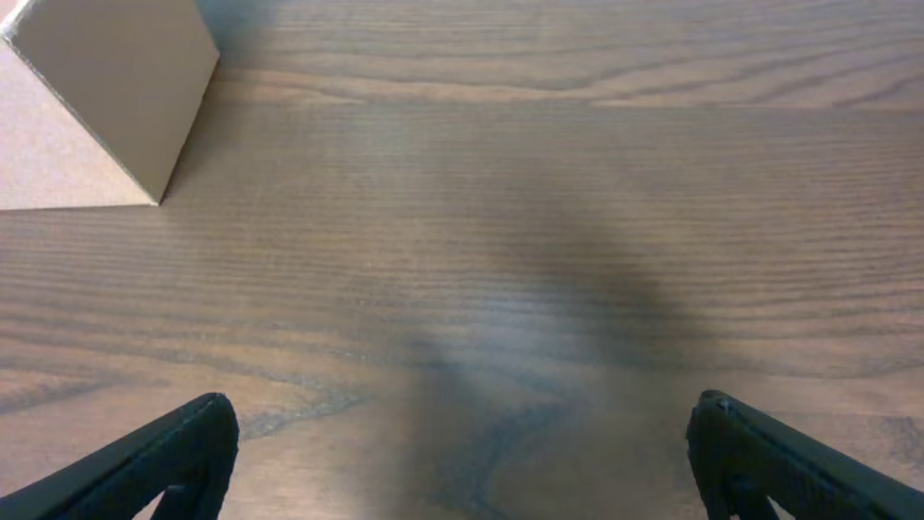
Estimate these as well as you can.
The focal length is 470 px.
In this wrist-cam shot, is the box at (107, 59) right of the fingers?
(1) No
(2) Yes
(1) No
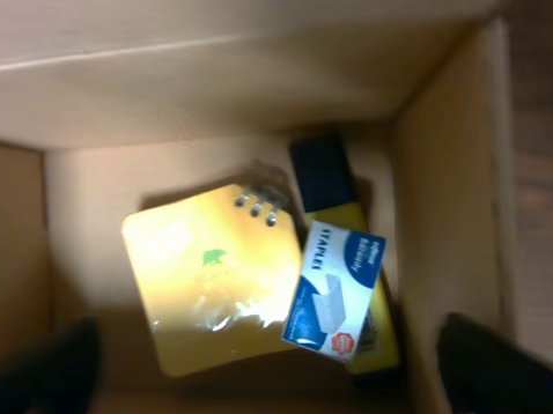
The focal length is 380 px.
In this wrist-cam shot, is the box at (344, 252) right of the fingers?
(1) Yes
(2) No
(1) Yes
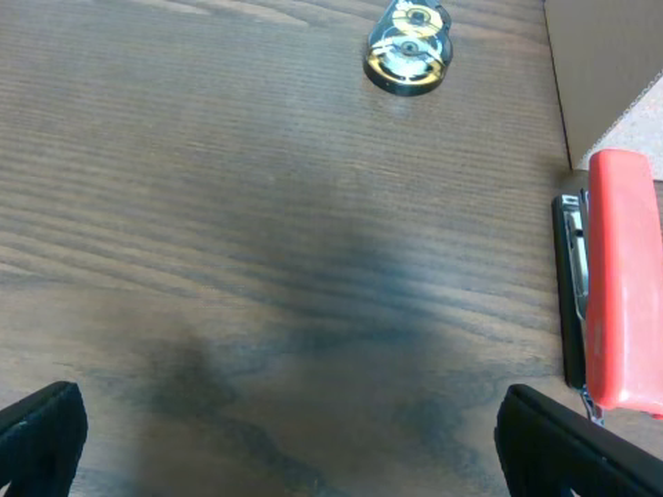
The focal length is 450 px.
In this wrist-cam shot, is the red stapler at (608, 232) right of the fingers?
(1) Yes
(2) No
(1) Yes
